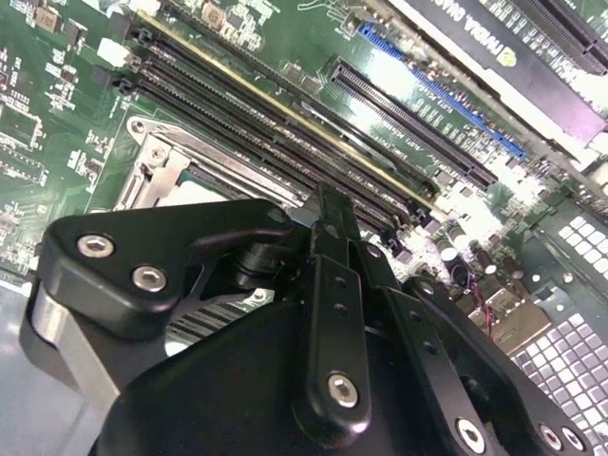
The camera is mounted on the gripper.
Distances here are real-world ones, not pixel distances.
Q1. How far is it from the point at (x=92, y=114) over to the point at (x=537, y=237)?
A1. Approximately 224 millimeters.

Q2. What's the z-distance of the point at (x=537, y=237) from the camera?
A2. The depth is 194 millimeters.

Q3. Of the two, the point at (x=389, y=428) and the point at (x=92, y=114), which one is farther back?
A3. That's the point at (x=92, y=114).

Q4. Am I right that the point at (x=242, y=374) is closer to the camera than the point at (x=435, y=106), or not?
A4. Yes

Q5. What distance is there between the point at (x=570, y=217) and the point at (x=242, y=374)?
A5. That's roughly 186 millimeters.

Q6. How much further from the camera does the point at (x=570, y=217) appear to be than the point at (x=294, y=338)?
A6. Depth difference is 104 millimeters.

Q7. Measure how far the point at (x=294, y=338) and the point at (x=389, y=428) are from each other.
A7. My estimate is 24 millimeters.

